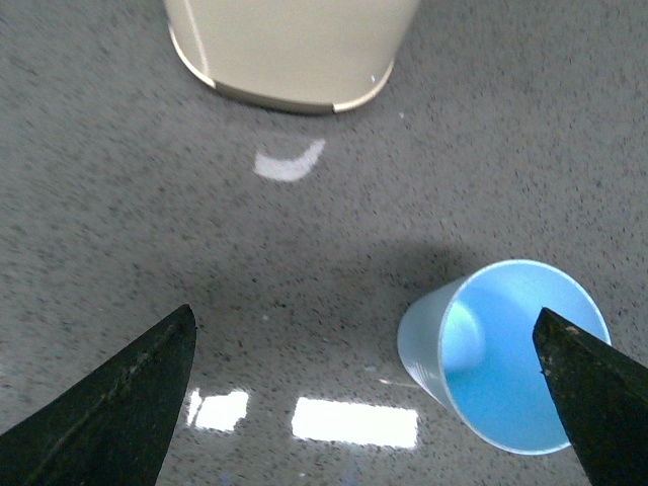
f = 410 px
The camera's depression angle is 75°.
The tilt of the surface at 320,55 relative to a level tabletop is 88°.
